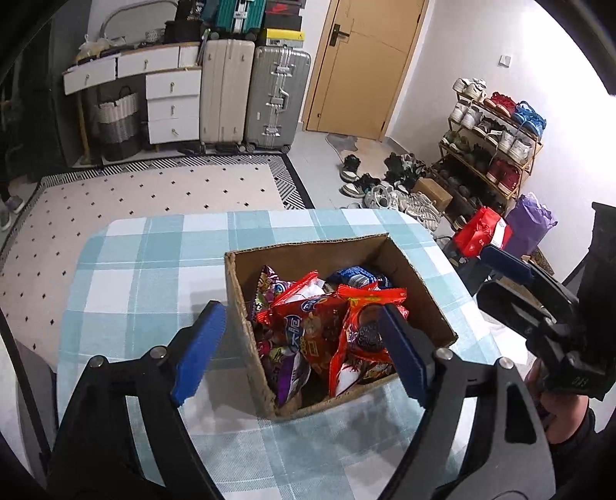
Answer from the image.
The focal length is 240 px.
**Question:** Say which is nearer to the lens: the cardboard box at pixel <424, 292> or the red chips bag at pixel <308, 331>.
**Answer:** the red chips bag

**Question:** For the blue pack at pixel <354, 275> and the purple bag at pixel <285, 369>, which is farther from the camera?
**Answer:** the blue pack

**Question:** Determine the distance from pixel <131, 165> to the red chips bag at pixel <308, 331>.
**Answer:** 188.5 cm

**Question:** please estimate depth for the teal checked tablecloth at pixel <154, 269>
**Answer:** 34.0 cm

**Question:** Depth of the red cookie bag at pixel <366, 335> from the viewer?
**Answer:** 22.5 cm

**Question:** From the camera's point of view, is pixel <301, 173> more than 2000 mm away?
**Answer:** no

